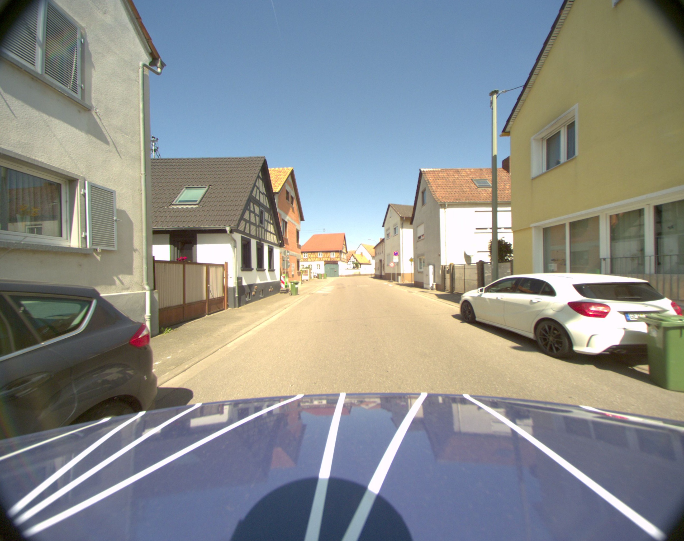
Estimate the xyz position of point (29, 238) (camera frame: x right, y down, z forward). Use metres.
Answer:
(-5.05, -0.56, 3.86)

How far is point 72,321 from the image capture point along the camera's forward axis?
183 cm

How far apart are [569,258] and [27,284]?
1156 cm

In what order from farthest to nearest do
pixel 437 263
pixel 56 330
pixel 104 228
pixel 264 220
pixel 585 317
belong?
pixel 437 263 > pixel 264 220 > pixel 104 228 > pixel 585 317 > pixel 56 330

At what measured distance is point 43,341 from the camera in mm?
1610

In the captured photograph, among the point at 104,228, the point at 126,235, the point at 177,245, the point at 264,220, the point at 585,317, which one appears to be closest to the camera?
the point at 585,317

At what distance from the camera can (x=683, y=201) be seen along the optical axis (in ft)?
14.6

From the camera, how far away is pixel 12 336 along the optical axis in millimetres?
1446

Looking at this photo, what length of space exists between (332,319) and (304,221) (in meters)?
19.2

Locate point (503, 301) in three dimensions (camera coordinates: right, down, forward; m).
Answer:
(3.59, 0.63, 5.40)

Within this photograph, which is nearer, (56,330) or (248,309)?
(56,330)

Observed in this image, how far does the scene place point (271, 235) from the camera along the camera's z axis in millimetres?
14967

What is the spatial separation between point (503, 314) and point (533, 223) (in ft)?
14.2

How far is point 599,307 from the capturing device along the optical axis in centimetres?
368

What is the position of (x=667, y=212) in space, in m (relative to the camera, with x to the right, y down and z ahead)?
(6.48, -1.21, 4.81)

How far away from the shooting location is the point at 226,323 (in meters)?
7.88

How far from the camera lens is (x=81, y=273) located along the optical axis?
4.25 meters

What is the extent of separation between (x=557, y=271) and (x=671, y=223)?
2756 millimetres

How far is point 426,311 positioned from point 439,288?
26.1 ft

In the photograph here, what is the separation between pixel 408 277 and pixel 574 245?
863 inches

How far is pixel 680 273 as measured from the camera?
15.2ft

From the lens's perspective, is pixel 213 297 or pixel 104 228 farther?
pixel 213 297

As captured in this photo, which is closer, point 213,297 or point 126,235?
point 126,235
